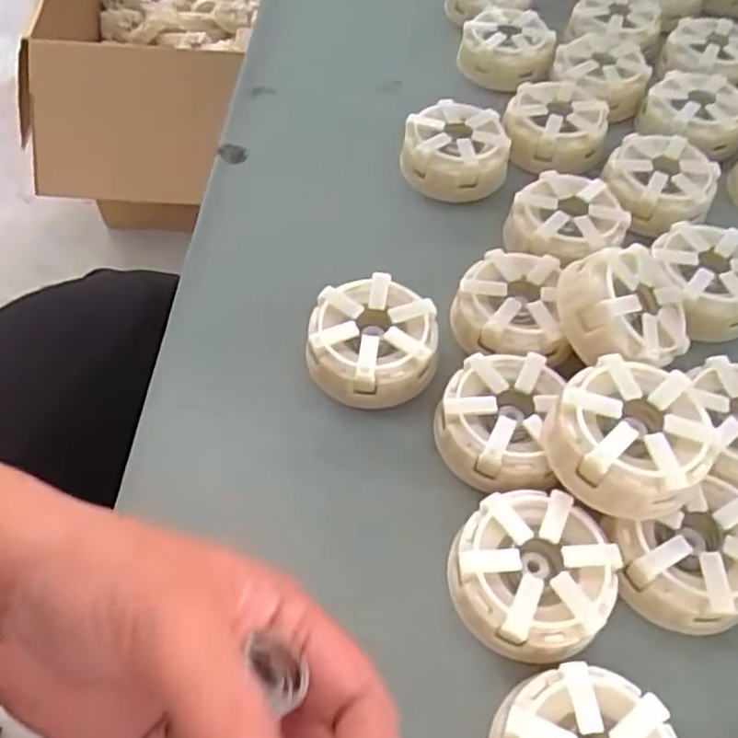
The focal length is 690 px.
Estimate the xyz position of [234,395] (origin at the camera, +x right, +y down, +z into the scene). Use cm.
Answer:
(-6.6, 1.3, 33.8)

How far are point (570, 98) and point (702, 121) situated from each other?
0.076m

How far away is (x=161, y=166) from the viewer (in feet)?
3.962

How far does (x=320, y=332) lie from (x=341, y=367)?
20mm

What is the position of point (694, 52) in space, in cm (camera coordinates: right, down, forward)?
(20.3, -19.8, 43.5)

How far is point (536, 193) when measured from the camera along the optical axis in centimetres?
37.0

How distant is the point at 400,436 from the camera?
32.4 centimetres

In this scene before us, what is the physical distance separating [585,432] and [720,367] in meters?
0.090

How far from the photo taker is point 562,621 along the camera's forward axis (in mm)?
251

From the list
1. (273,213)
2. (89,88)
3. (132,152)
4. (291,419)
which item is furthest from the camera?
(132,152)

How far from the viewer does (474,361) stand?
315mm

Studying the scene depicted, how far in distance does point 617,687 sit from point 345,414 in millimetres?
158

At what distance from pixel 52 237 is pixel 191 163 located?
26.5 centimetres

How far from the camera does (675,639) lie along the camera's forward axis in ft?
0.893

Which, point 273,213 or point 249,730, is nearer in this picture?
point 249,730

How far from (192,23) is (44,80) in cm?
25.1

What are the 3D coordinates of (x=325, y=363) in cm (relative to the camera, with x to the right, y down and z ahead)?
(-2.0, -0.3, 32.0)

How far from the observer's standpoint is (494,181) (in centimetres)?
39.6

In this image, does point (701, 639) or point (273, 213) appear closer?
point (701, 639)

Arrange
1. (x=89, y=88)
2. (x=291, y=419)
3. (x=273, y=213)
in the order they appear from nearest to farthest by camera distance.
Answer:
1. (x=291, y=419)
2. (x=273, y=213)
3. (x=89, y=88)

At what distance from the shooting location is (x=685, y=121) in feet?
1.307

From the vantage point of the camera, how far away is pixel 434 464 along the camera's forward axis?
0.316 m

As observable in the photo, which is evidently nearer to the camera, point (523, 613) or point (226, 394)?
point (523, 613)
